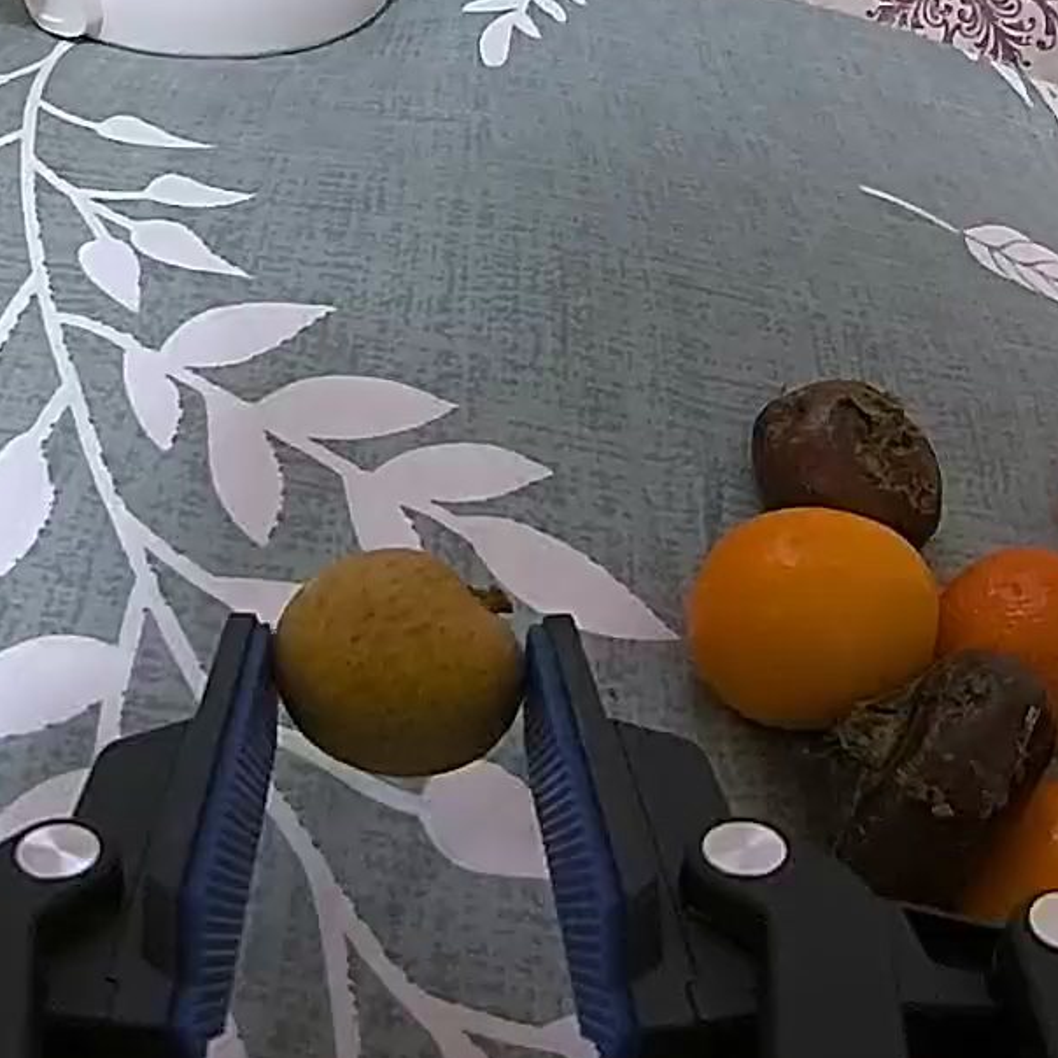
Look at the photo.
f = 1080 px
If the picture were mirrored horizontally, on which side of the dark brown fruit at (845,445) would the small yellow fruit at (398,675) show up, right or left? right
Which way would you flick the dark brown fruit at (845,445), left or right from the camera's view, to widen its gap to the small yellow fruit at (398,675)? right
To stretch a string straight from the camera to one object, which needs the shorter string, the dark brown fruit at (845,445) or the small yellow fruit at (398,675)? the small yellow fruit
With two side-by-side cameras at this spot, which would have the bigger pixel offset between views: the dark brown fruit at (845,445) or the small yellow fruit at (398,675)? the small yellow fruit
